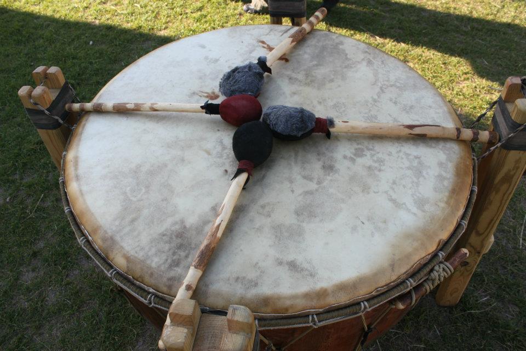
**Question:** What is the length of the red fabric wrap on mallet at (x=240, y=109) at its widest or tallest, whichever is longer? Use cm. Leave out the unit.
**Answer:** 8.6

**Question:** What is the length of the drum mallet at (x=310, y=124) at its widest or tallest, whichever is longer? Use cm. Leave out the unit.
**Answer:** 46.2

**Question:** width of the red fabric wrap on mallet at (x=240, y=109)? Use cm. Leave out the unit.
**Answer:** 5.8

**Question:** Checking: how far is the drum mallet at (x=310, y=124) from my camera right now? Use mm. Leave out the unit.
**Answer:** 1035

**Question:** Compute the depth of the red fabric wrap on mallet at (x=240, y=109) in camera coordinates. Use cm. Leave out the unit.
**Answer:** 107.0

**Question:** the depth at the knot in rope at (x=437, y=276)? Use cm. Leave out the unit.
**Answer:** 95.1

